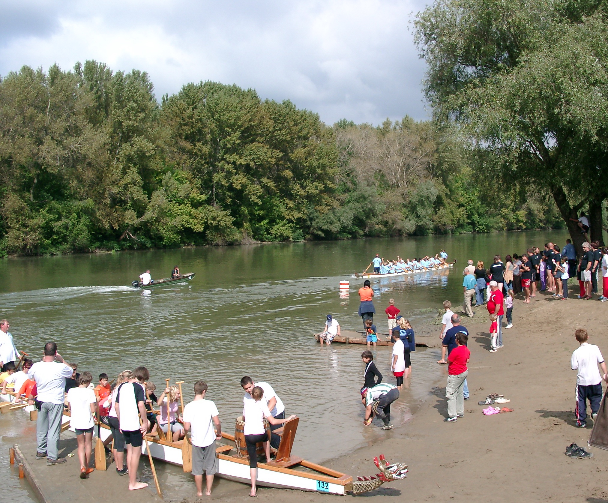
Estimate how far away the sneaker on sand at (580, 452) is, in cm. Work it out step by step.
Endpoints: (566, 446), (591, 457)
Real size ≈ 39.4 cm
Size in pixels = sqrt((591 - 566)^2 + (457 - 446)^2) = 27 px
Focal length ≈ 510 px
Depth = focal length * real size / size in pixels = 510 * 39.4 / 27 = 744.2 cm
